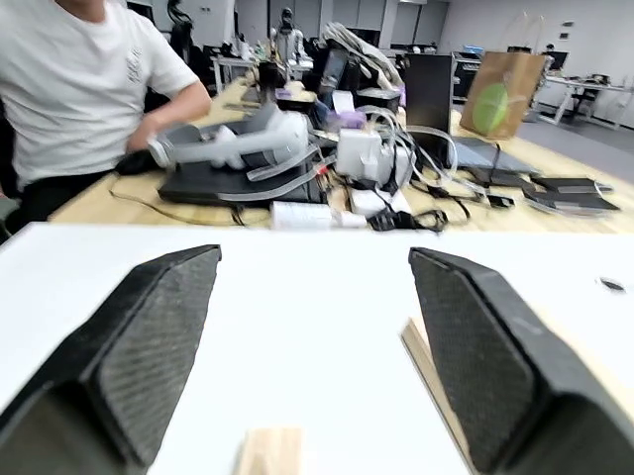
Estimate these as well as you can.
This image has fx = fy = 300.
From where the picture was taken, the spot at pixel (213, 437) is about 202 mm away.
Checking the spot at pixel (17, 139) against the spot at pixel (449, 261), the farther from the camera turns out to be the spot at pixel (17, 139).
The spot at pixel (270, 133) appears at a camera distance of 521 mm.
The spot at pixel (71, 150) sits 870 mm from the camera.
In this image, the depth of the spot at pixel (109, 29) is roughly 789 mm.
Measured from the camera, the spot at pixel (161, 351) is 65 mm away.
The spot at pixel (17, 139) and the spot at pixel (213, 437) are 1039 mm apart.
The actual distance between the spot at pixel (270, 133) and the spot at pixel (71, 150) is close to 723 mm.
